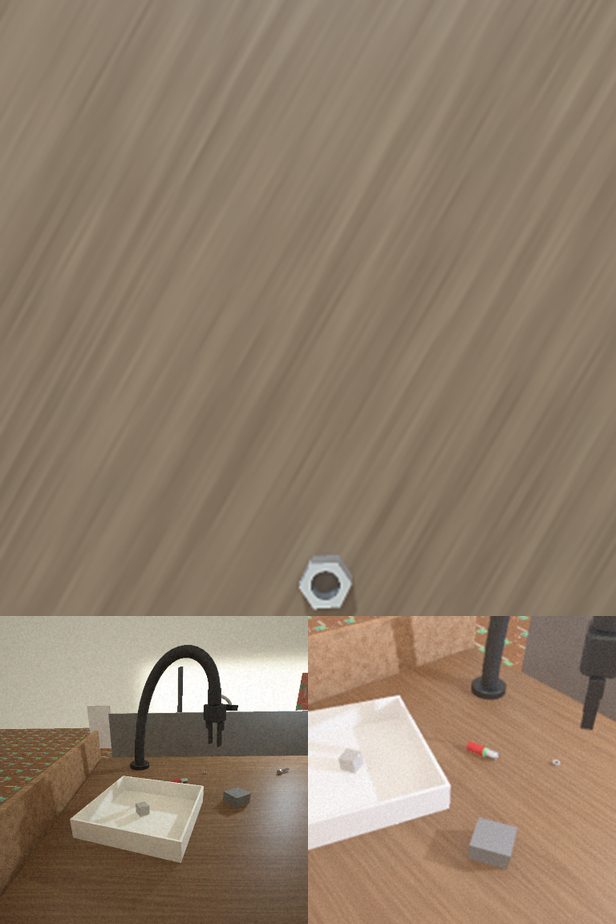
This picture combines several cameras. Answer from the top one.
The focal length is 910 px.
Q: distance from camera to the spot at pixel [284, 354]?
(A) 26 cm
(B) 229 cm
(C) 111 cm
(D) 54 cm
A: A
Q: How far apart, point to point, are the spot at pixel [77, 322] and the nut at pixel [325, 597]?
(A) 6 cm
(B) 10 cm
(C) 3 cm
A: B
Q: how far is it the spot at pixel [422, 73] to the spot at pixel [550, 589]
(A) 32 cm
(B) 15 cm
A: B
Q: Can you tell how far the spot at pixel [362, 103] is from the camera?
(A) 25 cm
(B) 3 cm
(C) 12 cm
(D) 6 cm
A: A
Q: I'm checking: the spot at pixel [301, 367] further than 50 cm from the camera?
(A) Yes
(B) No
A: B
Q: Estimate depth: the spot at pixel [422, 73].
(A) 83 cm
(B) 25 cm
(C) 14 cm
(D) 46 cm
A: B
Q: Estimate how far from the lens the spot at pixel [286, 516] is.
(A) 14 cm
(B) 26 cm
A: B
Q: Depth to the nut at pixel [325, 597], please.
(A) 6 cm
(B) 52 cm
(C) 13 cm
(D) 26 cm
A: D
